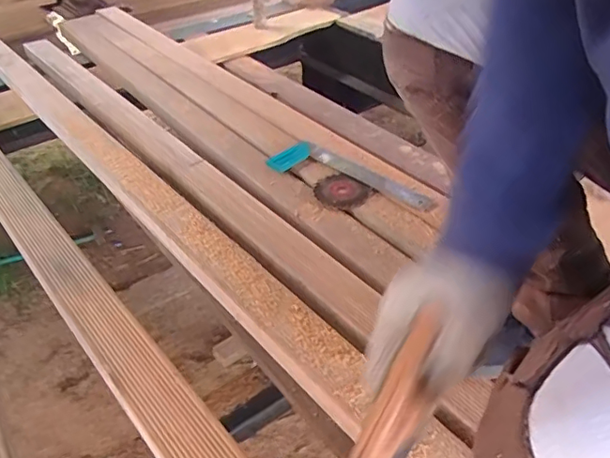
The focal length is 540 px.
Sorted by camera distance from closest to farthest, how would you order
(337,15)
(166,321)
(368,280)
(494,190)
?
1. (494,190)
2. (368,280)
3. (337,15)
4. (166,321)

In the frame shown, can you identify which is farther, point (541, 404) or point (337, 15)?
point (337, 15)

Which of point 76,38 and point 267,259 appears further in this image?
point 76,38

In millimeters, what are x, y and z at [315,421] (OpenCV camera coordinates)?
(14, 244, 681)

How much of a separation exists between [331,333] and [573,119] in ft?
1.316

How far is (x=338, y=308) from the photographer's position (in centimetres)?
75.3

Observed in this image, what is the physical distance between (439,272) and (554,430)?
0.466 feet

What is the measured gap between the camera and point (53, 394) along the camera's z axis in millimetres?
1782

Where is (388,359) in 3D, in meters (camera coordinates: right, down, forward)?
(0.064, 0.100, 0.409)

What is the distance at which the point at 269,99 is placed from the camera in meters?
1.352

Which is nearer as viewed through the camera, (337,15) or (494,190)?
(494,190)

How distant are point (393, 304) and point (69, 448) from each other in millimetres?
1582

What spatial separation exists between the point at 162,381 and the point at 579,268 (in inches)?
18.97

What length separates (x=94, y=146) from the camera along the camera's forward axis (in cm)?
112.2

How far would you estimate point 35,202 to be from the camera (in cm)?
97.0

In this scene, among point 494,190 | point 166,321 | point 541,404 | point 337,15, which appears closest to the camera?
point 541,404

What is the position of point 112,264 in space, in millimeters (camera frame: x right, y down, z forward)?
(-815, 149, 2272)

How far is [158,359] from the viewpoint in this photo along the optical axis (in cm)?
67.8

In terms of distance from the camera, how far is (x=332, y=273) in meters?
0.790

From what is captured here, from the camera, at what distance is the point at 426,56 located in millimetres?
528

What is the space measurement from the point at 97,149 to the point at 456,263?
0.916 m

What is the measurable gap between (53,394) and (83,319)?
1.258m

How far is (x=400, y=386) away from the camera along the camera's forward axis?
402 millimetres
